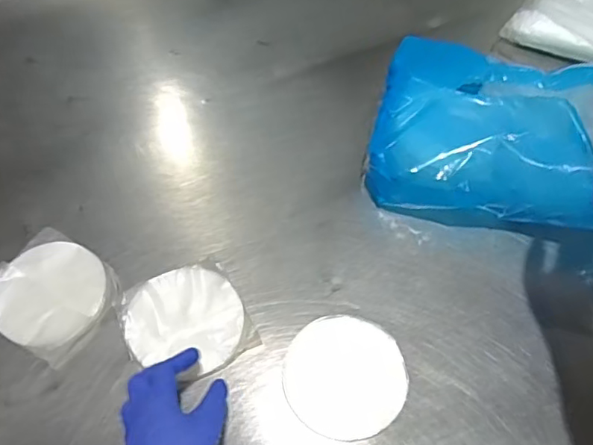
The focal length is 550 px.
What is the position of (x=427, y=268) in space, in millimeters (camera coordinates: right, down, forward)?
(152, 53, 644)

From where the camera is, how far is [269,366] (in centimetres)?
56.4

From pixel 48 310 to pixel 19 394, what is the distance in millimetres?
91

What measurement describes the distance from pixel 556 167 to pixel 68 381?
0.571m

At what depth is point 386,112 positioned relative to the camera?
0.695m

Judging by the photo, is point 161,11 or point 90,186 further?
point 161,11

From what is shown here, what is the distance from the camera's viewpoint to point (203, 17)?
0.911m

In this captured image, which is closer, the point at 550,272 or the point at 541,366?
the point at 541,366

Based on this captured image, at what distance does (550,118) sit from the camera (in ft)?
2.076

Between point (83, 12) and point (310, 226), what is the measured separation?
0.575 metres

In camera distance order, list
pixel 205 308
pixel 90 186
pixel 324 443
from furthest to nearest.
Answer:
pixel 90 186, pixel 205 308, pixel 324 443

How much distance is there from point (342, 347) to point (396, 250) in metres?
0.145

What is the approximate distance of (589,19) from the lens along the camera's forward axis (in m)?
0.806

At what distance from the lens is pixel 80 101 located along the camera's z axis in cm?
81.2

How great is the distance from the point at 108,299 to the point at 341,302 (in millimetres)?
258

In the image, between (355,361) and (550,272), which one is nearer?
(355,361)

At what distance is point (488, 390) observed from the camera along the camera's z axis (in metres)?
0.561

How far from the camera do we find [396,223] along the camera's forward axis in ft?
2.212

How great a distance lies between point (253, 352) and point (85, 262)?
224 millimetres

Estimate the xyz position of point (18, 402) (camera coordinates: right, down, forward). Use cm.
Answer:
(-28.3, 18.3, 55.2)

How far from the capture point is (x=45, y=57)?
0.850m

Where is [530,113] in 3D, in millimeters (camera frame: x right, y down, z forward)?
(271, -125, 644)

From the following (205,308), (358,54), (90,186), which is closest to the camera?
(205,308)
